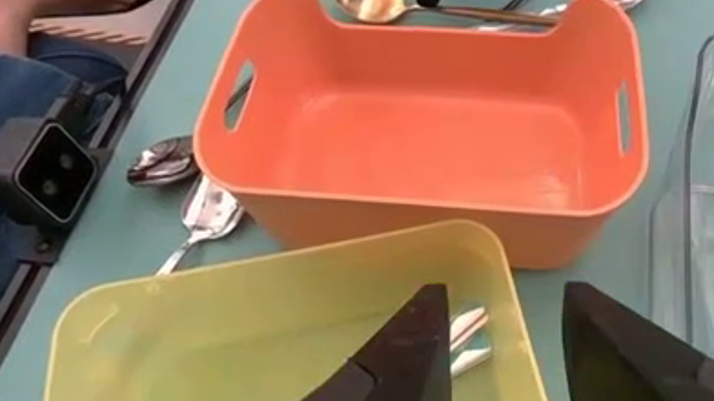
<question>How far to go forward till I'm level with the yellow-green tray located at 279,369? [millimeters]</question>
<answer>Around 147mm</answer>
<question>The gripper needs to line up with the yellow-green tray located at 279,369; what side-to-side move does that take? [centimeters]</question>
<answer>Left: 8.9cm</answer>
